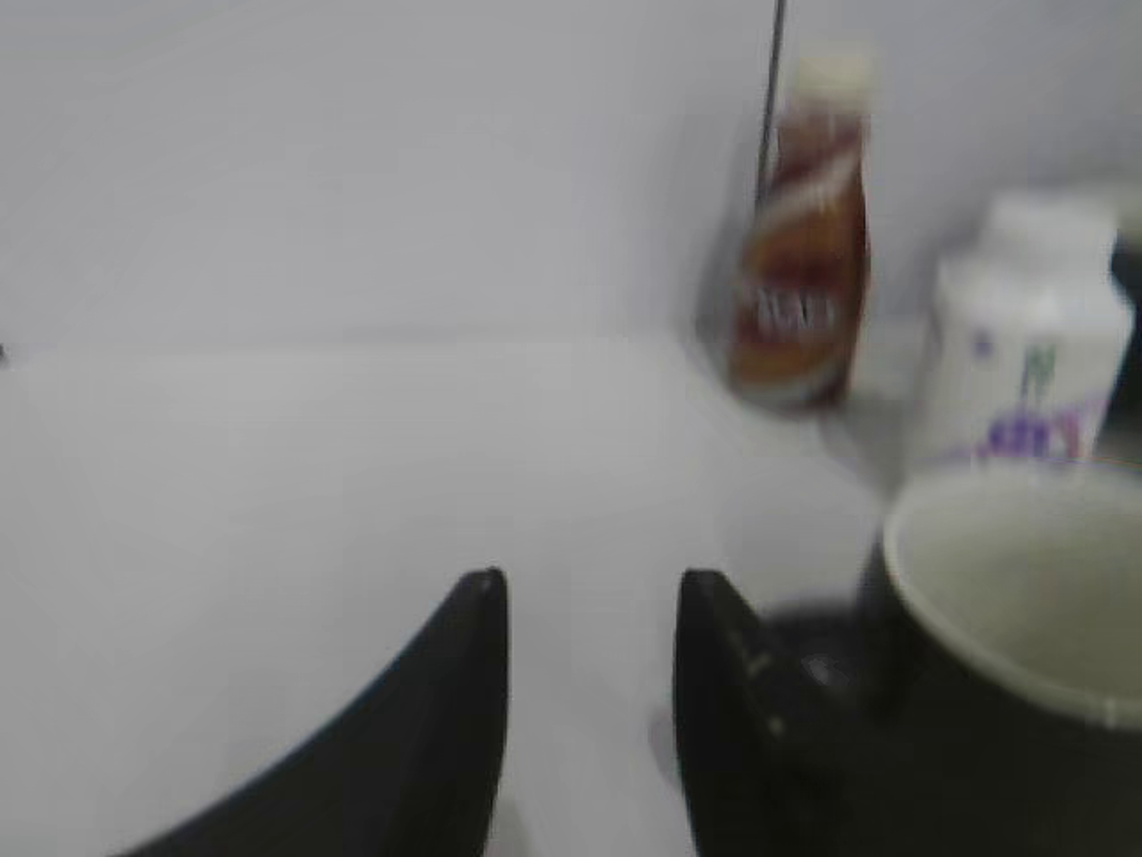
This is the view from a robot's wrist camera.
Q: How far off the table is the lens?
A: 21.9cm.
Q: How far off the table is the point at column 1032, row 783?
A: 6.1cm.
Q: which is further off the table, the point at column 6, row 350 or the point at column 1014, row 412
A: The point at column 1014, row 412.
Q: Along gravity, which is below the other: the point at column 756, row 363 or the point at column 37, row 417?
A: The point at column 37, row 417.
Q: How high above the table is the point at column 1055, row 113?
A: 10.8cm.
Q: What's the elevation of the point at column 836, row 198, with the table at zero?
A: 10.0cm.
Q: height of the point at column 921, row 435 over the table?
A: 3.4cm.
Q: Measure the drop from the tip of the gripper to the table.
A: 12.9cm.
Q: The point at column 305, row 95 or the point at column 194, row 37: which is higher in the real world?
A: The point at column 194, row 37.
